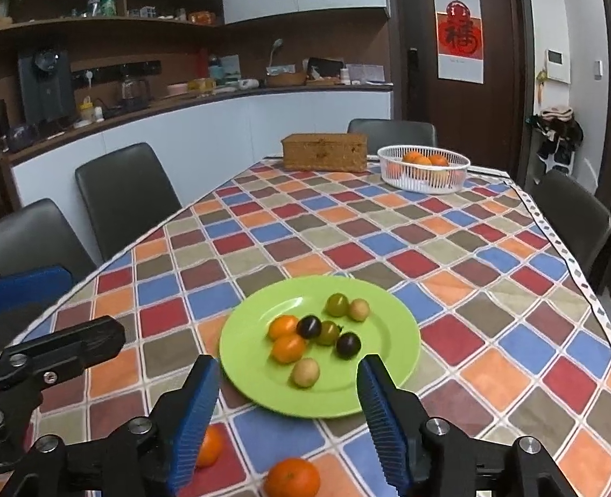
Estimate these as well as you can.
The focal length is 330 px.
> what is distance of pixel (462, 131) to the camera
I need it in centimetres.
205.3 cm
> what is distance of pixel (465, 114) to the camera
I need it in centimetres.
198.7 cm
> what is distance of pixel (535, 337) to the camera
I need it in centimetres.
33.6 cm
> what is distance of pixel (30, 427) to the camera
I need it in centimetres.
23.3 cm
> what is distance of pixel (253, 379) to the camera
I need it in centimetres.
29.9 cm
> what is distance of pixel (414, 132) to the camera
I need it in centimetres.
120.6 cm
